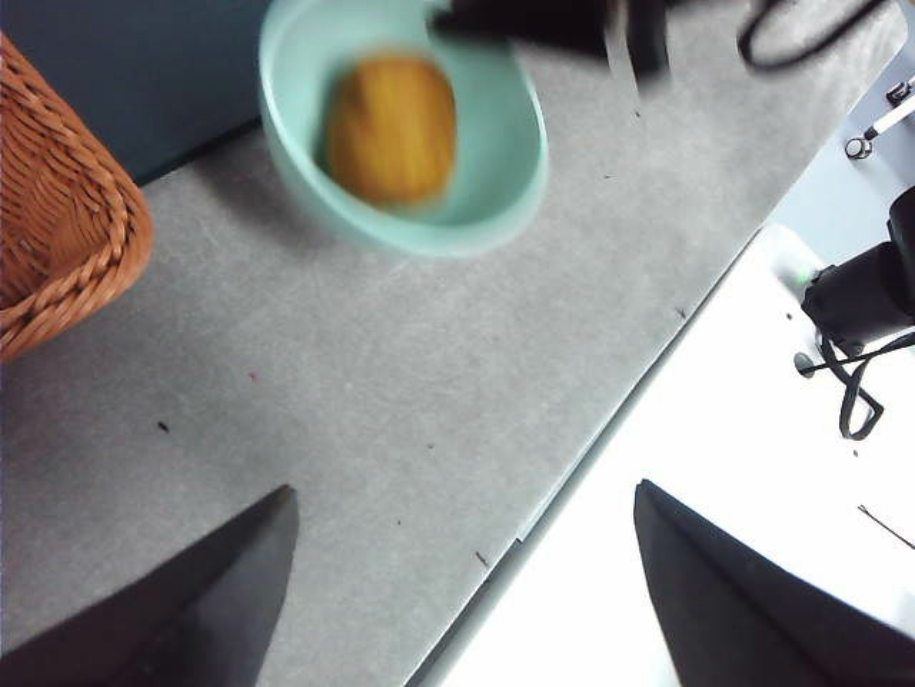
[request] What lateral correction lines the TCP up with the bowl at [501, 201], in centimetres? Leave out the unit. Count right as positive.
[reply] 1.5
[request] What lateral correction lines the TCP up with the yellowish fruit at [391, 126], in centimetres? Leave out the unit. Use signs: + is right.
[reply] -3.6
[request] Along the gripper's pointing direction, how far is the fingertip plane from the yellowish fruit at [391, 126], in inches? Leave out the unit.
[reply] 8.2
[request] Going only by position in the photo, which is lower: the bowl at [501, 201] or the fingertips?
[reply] the fingertips
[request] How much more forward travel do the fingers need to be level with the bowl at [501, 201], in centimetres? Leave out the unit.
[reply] 21.6
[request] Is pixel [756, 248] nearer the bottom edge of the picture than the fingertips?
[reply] no
